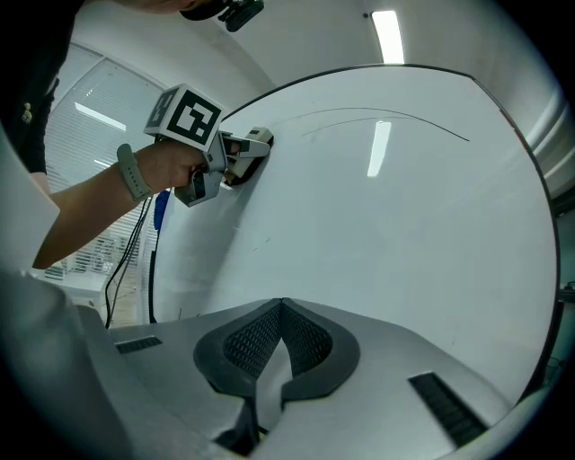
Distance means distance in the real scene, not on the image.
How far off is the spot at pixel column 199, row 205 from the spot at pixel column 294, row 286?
33.1cm
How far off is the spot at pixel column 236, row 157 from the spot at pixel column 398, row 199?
25.7cm
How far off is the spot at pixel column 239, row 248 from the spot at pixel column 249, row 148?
17.3cm
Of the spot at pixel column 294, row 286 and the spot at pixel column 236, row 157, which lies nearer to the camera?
the spot at pixel column 294, row 286
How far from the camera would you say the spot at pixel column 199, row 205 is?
33.3cm
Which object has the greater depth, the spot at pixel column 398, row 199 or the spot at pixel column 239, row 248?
the spot at pixel column 239, row 248
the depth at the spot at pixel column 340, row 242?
15.6cm
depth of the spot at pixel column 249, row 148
20.7cm
